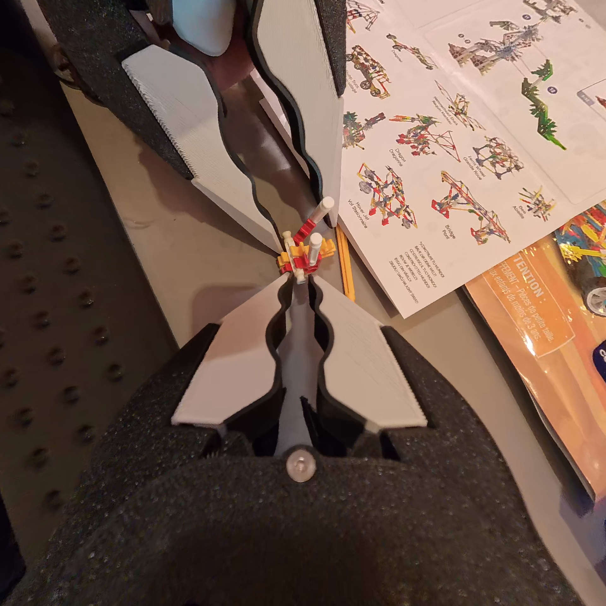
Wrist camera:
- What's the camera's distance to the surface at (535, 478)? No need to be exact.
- 15cm
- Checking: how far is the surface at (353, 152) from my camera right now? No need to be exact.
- 17cm
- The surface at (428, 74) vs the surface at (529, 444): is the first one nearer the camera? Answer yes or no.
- no
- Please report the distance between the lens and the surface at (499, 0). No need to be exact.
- 21cm
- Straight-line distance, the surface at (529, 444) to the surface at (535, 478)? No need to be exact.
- 2cm
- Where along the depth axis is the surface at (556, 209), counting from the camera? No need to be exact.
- 17cm
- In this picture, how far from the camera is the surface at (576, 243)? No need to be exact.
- 18cm
